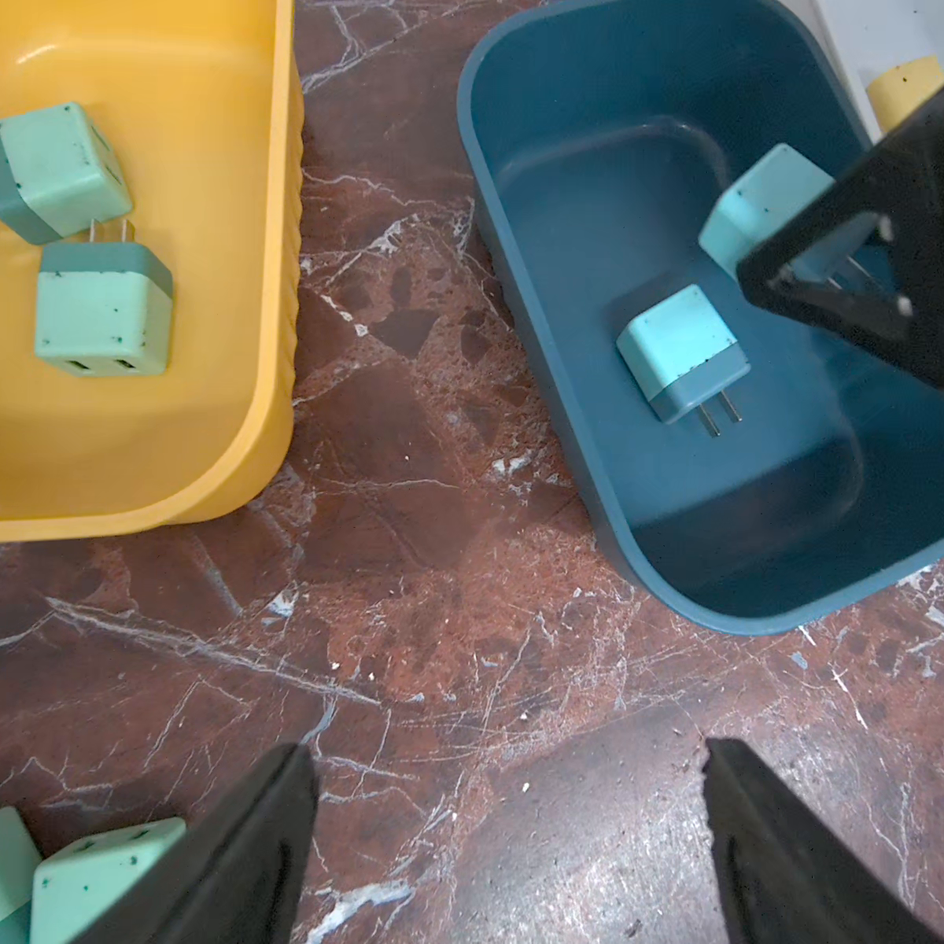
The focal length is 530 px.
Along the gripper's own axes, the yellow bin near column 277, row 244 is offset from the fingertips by 0.079 m left, 0.070 m up and 0.135 m forward.
